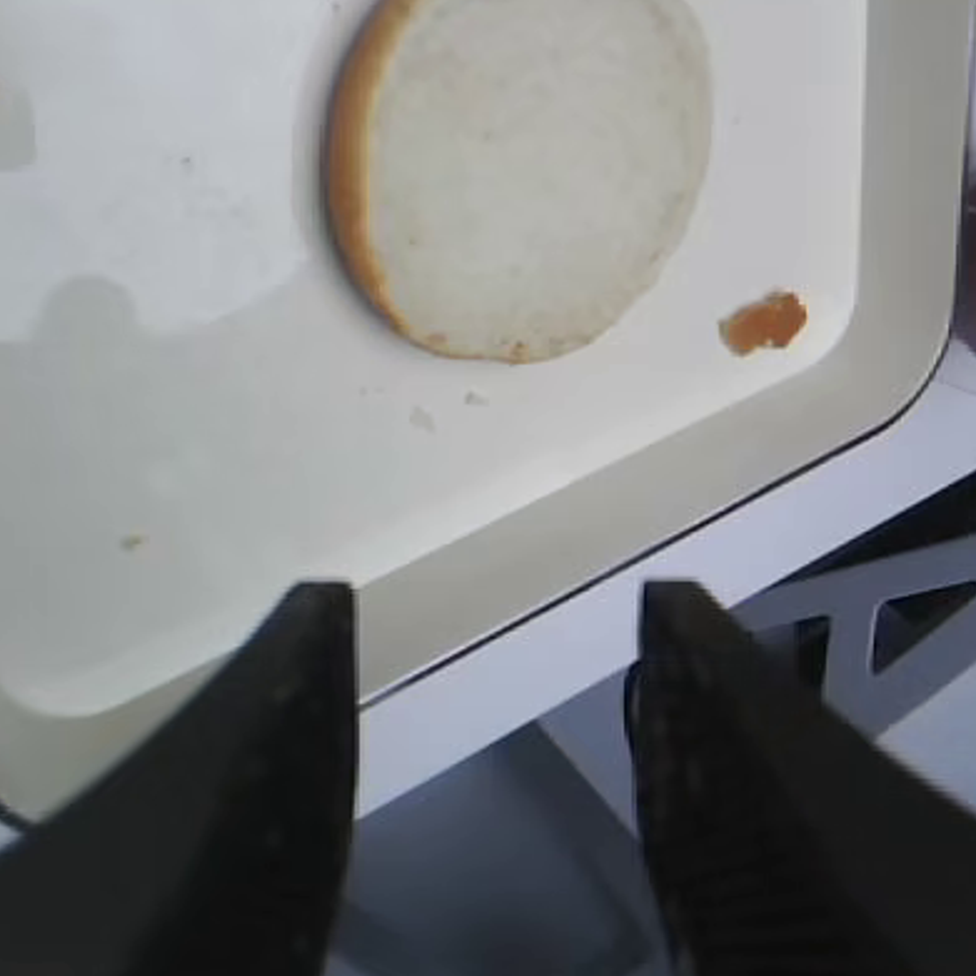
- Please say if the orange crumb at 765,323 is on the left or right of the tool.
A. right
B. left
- A.
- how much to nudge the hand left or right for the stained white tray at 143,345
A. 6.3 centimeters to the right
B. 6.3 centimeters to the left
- B.
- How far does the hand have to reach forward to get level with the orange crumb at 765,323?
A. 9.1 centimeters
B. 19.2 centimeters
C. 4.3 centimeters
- B.
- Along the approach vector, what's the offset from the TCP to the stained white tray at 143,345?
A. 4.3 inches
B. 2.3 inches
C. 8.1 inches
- A.
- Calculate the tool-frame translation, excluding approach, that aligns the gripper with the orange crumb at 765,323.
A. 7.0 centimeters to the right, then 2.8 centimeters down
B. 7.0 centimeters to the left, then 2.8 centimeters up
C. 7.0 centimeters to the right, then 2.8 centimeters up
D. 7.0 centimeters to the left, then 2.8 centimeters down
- A.
